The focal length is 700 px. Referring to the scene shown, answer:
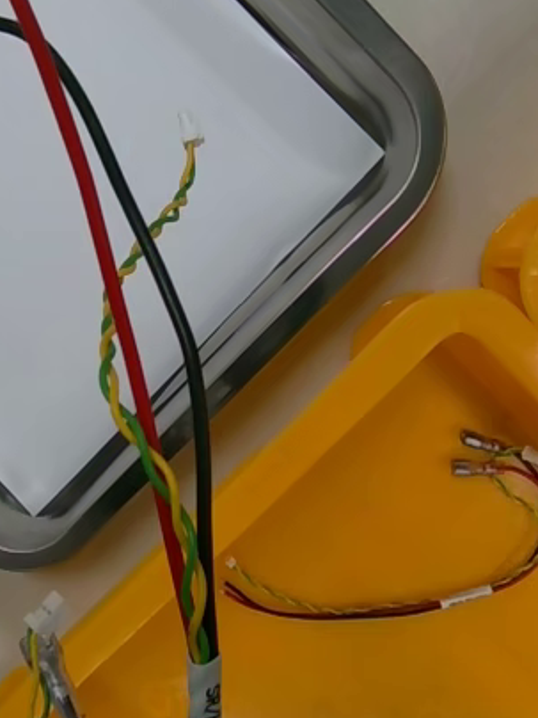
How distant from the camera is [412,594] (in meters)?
0.318

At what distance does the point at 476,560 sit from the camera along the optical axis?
316mm

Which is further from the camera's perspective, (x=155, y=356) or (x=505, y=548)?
(x=505, y=548)

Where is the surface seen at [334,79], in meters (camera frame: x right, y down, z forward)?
(0.024, -0.104, 0.274)

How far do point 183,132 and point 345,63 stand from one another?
64 mm

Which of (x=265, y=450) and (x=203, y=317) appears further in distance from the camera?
(x=203, y=317)

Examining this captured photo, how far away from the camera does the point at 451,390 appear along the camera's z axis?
0.988ft

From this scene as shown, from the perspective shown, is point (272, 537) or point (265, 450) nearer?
point (265, 450)

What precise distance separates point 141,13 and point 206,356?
133mm

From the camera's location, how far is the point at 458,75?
0.284 m

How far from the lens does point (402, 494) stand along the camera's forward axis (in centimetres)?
30.9

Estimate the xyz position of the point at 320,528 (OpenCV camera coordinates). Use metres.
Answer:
(0.023, 0.076, 0.312)

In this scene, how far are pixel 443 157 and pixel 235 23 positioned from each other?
9.4 centimetres

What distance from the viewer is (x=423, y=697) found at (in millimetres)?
328

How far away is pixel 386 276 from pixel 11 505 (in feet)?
0.621

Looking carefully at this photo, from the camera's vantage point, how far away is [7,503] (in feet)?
0.981

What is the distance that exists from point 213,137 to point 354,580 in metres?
0.199

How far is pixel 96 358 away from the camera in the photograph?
29.4cm

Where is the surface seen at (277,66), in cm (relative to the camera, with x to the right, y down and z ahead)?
(0.3, -11.1, 27.7)

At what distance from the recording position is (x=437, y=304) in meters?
0.230

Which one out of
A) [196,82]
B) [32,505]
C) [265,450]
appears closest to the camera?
[265,450]

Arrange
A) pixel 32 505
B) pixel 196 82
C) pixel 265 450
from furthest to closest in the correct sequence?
pixel 32 505 → pixel 196 82 → pixel 265 450

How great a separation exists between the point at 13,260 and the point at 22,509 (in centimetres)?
10.9
